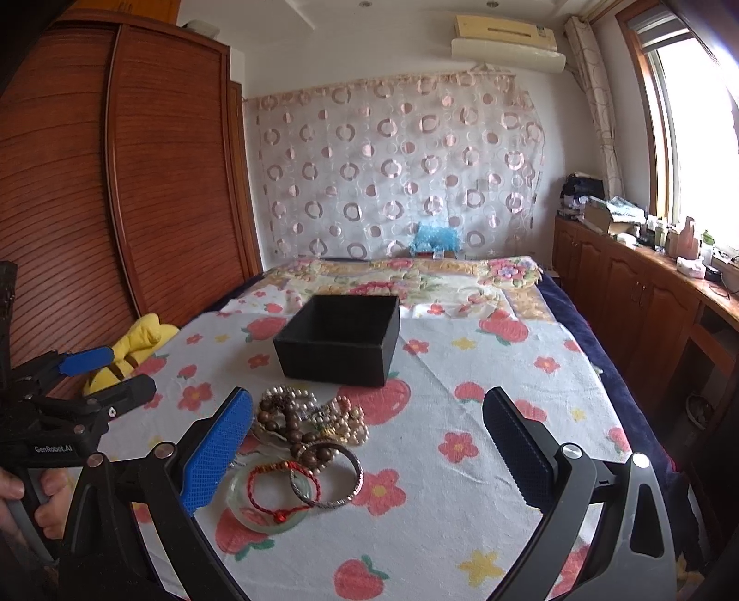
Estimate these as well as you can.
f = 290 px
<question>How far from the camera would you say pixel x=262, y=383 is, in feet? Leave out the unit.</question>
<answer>1.1</answer>
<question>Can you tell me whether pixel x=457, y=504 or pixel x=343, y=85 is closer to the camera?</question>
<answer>pixel x=457, y=504</answer>
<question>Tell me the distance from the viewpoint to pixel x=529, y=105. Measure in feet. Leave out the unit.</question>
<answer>4.7</answer>
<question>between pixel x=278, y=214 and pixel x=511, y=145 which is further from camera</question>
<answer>pixel x=278, y=214</answer>
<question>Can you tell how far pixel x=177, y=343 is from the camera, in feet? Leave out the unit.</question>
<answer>1.4</answer>
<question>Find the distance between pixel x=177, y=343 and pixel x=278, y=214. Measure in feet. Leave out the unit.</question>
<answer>6.7</answer>
